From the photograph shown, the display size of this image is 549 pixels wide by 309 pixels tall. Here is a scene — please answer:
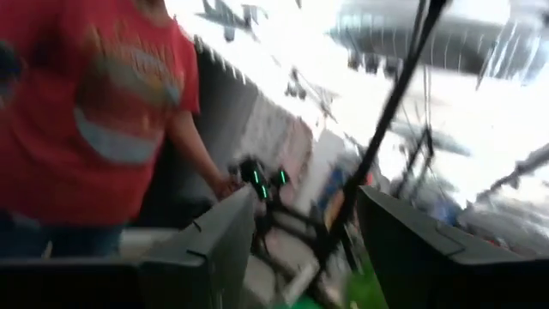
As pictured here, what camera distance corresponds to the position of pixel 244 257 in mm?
93

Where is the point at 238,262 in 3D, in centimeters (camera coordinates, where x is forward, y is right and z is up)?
(8.6, -1.1, -3.4)

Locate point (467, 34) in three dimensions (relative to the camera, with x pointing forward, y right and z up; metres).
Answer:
(2.208, 1.548, 0.936)

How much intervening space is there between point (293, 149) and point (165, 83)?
9.751 feet

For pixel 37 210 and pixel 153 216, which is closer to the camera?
pixel 37 210

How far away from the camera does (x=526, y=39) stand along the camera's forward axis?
2003 mm

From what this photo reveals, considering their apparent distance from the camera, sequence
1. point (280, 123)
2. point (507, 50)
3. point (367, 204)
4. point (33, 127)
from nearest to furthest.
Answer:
point (367, 204)
point (33, 127)
point (507, 50)
point (280, 123)

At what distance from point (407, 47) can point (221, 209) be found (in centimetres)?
303.2

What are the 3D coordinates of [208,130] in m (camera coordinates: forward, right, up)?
(2.609, -0.599, 0.207)

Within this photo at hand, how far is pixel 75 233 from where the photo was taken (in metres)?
0.761

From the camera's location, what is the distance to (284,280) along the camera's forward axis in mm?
872

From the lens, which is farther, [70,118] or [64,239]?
[64,239]

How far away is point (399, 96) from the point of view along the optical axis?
831 mm

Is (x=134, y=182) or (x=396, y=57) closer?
(x=134, y=182)

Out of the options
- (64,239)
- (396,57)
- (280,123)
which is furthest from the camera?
(280,123)

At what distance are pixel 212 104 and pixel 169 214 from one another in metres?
1.084

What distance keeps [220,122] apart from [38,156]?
208.8 centimetres

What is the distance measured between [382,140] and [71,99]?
2.665 feet

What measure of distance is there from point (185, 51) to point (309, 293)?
0.791 m

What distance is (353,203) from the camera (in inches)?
32.48

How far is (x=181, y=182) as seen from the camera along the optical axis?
2.550 meters

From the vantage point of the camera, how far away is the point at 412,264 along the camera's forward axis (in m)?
0.070

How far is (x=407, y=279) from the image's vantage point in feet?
0.239
